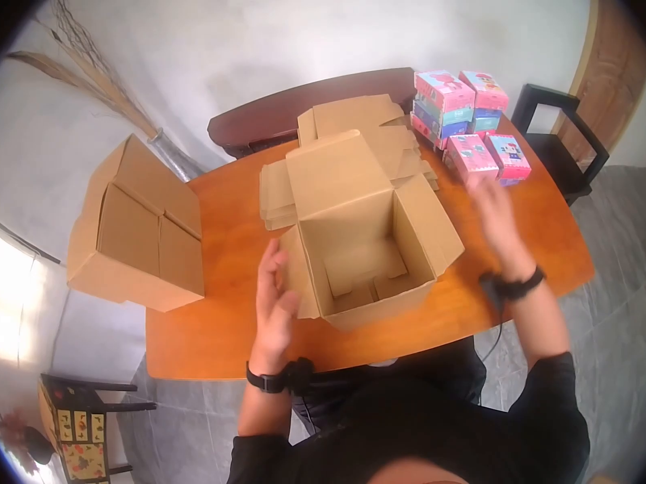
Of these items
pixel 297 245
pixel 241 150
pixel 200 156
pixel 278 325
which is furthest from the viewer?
pixel 200 156

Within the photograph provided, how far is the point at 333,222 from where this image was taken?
38.2 centimetres

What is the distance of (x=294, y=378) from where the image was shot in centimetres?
35.3

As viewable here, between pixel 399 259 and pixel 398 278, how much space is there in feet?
0.127

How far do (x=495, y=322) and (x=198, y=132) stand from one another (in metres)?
1.188

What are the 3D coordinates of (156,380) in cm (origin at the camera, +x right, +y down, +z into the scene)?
(-118.6, 95.4, 124.2)

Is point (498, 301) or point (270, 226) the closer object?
point (498, 301)

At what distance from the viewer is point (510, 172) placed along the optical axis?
408mm

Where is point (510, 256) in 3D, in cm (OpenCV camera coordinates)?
(25.8, 1.6, 26.9)

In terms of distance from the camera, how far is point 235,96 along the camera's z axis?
752 mm

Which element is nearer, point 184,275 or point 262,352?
point 262,352

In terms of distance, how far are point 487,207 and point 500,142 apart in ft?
1.018

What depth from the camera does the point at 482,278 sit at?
33.9 centimetres

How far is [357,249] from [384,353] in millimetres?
207

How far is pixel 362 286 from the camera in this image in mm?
446

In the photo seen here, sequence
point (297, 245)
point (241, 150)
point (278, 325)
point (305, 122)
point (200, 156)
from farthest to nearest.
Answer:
point (200, 156), point (241, 150), point (305, 122), point (297, 245), point (278, 325)

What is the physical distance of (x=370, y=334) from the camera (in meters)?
0.420

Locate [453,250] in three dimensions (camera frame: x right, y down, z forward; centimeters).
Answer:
(15.9, 0.8, 27.3)

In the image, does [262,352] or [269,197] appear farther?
[269,197]

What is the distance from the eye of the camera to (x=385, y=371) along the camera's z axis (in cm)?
52.5

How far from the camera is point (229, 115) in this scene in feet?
2.564

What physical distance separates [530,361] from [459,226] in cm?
30.2

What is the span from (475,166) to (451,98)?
14.5cm
